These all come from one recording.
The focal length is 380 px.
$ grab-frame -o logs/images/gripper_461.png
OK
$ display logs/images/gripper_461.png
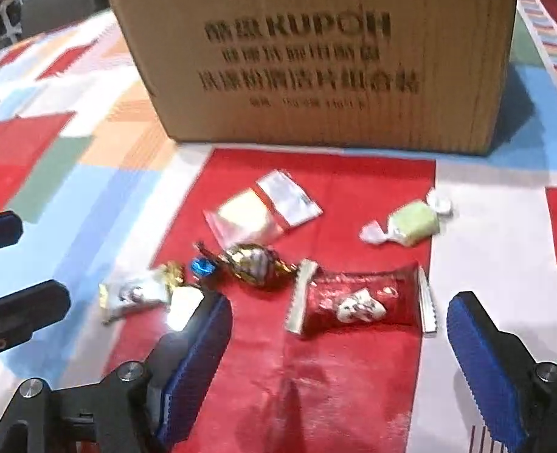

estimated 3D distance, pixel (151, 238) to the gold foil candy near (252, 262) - 3.4 in
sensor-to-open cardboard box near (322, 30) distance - 6.7 in
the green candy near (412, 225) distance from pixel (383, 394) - 3.4 in
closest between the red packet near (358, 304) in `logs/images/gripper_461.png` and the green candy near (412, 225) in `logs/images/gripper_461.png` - the red packet
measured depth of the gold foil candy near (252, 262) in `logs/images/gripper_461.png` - 7.2 in
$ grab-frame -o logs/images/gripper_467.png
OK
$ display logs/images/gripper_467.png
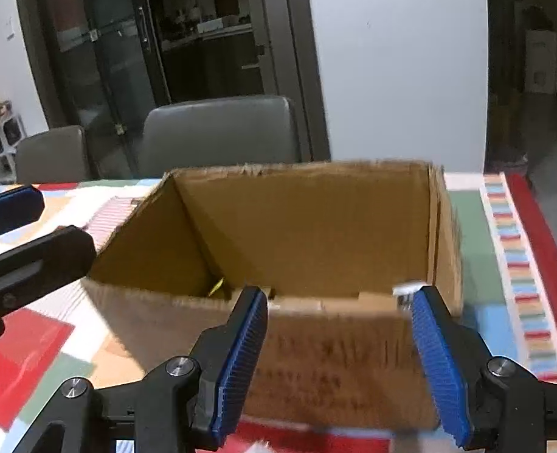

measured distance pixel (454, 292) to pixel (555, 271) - 10.1 in
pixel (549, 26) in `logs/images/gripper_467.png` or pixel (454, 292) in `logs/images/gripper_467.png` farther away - pixel (549, 26) in `logs/images/gripper_467.png`
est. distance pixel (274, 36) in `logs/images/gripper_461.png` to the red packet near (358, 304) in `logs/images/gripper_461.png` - 5.6 in
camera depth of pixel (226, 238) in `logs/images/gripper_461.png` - 8.2 in
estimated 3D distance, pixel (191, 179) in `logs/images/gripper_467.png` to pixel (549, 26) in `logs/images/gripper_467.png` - 138.3 in
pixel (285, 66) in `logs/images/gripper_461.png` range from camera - 7.7 in
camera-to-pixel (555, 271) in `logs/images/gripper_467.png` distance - 12.4 in
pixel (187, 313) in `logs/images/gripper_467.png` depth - 7.8 in
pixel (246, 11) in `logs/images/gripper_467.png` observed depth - 130.0 in
